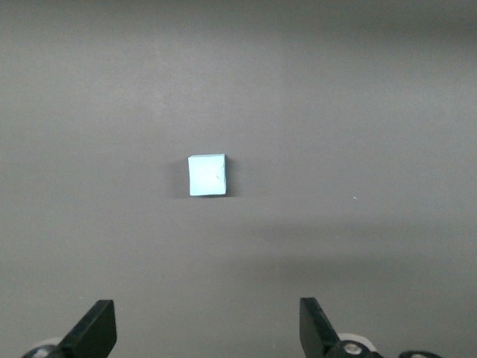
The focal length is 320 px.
> how far to the blue block from the fingertips
Answer in inches. Roughly is fine. Number only.
14
